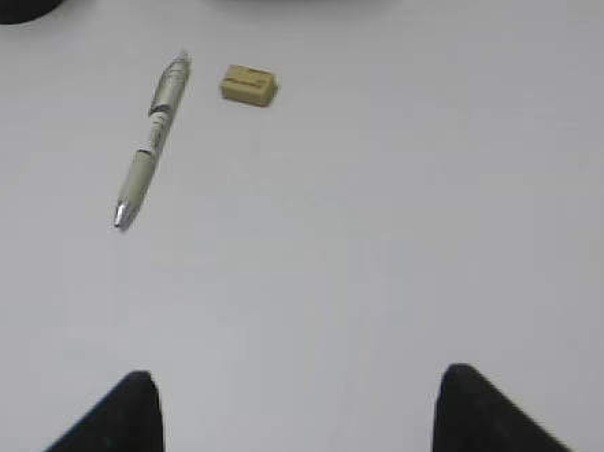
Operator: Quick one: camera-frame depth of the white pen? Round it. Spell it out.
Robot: Forty-four centimetres
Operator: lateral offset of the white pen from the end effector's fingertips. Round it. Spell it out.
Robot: Eight centimetres left
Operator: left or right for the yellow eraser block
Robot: Left
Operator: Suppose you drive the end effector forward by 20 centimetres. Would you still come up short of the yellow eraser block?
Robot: Yes
